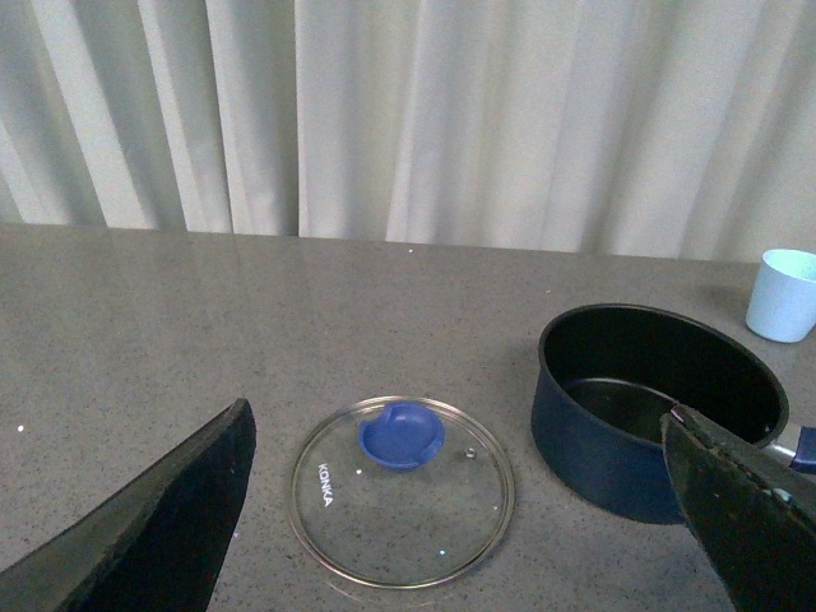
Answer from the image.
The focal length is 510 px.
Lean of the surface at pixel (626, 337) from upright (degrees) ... 1 deg
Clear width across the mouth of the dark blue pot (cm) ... 15.4 cm
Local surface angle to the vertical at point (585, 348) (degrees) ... 2 deg
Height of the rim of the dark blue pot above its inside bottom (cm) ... 8.2 cm
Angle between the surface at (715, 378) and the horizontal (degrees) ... 89 deg
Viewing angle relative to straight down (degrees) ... 59 deg
